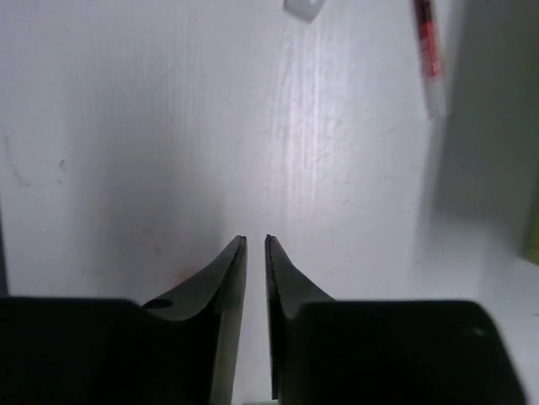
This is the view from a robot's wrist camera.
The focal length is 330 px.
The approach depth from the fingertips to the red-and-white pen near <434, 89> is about 5.4 inches.
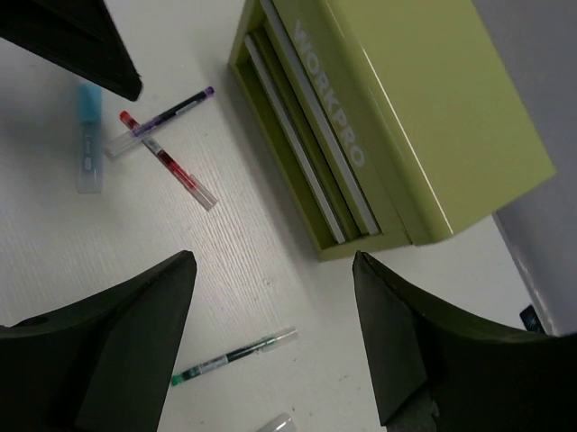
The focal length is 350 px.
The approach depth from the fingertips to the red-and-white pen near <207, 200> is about 7.3 inches.
